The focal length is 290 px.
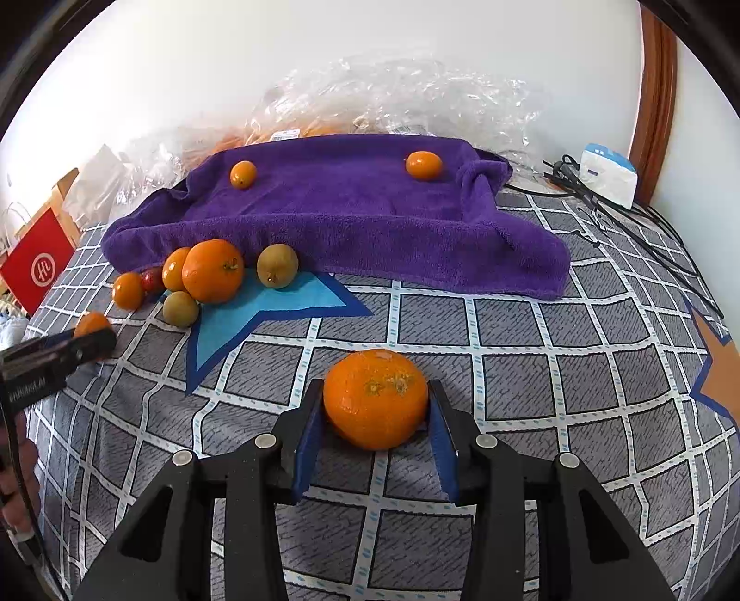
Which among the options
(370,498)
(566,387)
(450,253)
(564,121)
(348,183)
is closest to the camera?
(370,498)

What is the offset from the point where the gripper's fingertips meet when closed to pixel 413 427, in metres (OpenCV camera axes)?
(0.013, 0.005, -0.030)

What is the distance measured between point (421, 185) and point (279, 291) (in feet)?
0.56

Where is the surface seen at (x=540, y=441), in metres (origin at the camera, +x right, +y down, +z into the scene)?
(0.073, 0.056, 0.102)

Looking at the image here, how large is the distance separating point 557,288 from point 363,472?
0.15m

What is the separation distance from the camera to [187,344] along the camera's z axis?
0.14 meters

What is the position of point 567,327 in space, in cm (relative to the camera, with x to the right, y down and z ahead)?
(11.3, 0.8, 14.0)

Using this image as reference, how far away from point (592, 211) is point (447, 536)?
1.073 ft

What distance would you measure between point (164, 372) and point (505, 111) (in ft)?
1.53

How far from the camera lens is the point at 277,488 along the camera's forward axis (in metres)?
0.06

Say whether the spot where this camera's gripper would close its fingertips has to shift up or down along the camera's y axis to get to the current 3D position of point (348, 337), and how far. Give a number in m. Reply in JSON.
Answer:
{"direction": "up", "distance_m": 0.025}

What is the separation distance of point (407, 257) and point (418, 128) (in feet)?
0.82

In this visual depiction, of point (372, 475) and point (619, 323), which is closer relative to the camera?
point (372, 475)

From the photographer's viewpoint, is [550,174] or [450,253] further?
[550,174]

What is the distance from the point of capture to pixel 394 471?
0.329 ft

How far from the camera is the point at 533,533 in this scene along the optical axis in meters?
0.07

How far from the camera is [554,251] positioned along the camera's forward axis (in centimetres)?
14.5

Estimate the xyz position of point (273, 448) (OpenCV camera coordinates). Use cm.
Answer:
(-2.9, 3.8, 7.2)

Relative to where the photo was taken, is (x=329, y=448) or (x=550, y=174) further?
(x=550, y=174)

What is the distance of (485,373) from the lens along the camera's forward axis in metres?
0.13

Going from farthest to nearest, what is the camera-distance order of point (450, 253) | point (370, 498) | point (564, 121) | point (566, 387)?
point (564, 121) > point (450, 253) > point (566, 387) > point (370, 498)

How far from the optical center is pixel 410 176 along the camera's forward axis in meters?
0.27

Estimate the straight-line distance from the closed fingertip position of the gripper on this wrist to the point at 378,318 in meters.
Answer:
0.04

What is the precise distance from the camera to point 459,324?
14.8 centimetres

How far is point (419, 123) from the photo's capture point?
0.996 feet

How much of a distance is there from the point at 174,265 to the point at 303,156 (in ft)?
0.73

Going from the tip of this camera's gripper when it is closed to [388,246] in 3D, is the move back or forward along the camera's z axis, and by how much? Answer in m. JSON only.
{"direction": "forward", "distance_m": 0.029}
